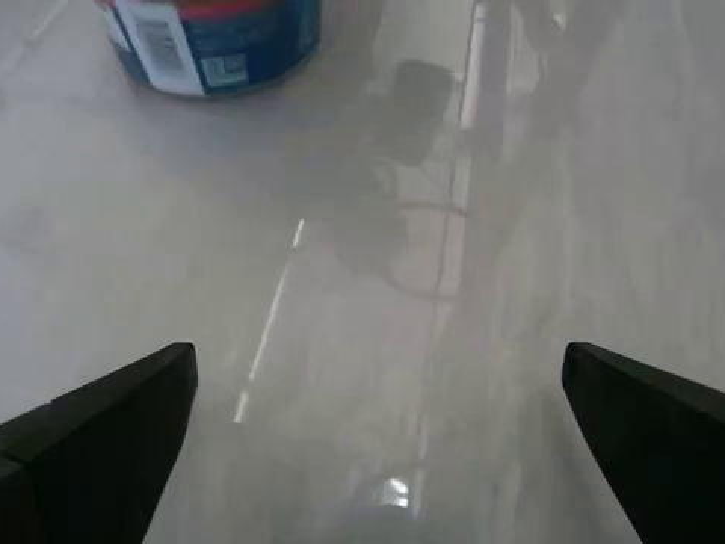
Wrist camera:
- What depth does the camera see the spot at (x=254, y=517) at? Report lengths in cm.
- 10.7 centimeters.
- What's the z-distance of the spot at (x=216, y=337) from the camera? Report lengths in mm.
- 128 millimeters.
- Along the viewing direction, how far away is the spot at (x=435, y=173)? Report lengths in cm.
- 16.0 centimeters.
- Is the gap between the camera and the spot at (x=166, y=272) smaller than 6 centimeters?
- No.
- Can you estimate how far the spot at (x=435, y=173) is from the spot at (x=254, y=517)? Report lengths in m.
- 0.112 meters.
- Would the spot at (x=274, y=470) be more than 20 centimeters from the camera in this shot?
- No.
